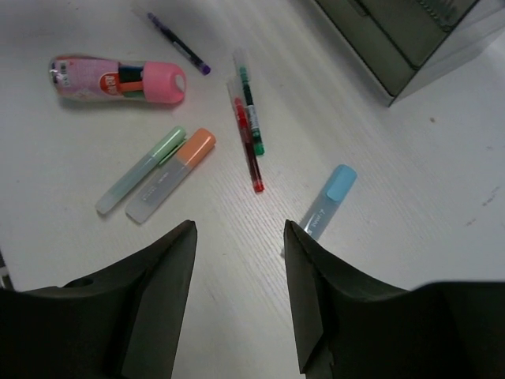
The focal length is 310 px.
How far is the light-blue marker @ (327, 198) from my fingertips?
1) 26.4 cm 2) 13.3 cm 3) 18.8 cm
3)

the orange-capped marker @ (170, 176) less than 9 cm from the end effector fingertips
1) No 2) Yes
1)

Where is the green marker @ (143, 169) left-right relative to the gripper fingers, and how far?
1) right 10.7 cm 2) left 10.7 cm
2)

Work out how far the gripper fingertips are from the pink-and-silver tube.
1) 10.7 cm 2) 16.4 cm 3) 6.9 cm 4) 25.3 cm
4)

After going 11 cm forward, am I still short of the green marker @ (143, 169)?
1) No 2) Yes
2)

